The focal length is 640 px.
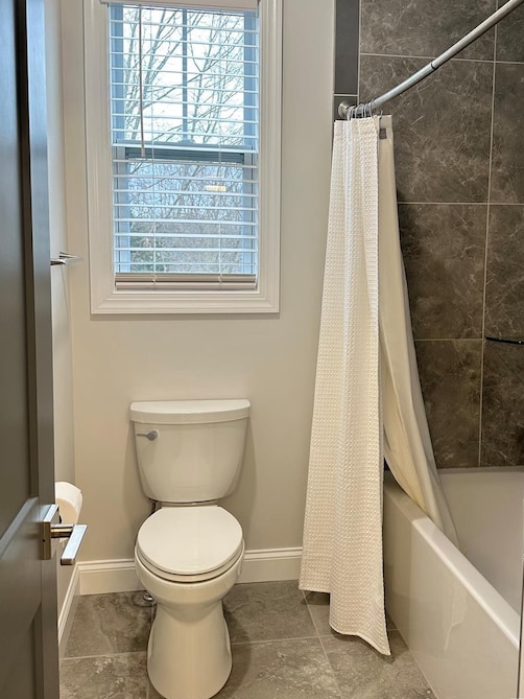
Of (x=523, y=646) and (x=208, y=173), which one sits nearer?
(x=523, y=646)

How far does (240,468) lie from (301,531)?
403 millimetres

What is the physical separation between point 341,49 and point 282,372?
1.25 metres

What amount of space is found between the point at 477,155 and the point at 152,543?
6.04ft

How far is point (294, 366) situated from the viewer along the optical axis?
101 inches

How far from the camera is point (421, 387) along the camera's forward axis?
8.45ft

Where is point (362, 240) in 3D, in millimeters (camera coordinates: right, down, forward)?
(344, -371, 2167)

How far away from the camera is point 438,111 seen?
240 centimetres

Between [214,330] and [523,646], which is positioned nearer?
[523,646]

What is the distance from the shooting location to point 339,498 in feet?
7.33

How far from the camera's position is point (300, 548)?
106 inches

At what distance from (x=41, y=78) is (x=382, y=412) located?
1.59 meters

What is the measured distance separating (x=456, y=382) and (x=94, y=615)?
1631 millimetres

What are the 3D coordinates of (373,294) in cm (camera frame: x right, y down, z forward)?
(37, -18, 211)

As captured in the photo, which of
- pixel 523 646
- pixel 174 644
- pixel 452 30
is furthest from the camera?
pixel 452 30

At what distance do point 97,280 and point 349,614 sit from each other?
58.3 inches

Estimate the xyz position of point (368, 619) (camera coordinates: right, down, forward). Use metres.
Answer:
(0.36, 0.89, 2.18)

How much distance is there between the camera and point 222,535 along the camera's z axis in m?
2.08

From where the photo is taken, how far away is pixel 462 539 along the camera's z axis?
2.53m

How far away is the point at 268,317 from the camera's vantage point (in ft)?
8.22

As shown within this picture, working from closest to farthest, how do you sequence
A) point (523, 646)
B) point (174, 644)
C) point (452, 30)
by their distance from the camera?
point (523, 646) → point (174, 644) → point (452, 30)

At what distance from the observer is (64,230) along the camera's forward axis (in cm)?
227
